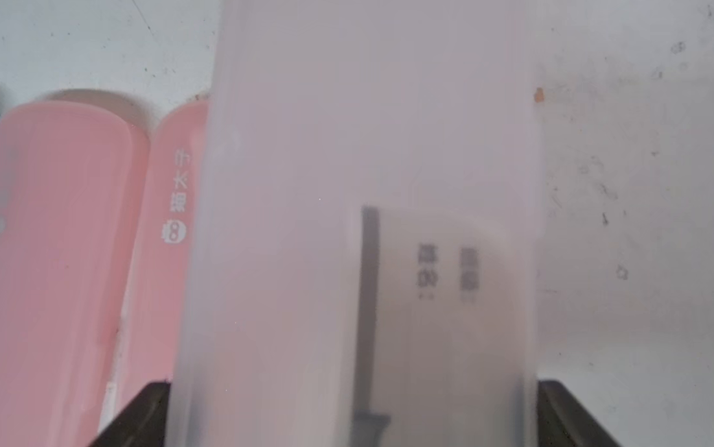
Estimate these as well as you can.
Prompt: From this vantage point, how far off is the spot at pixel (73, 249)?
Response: Its depth is about 20.3 cm.

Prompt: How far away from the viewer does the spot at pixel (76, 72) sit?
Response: Approximately 21.9 cm.

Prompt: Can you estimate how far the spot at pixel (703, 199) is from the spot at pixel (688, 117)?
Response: Just about 3.3 cm.

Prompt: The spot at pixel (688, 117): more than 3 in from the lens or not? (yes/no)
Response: yes

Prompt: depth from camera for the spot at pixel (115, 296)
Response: I'd estimate 20.6 cm.

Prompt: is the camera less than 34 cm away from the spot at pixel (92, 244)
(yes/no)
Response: yes

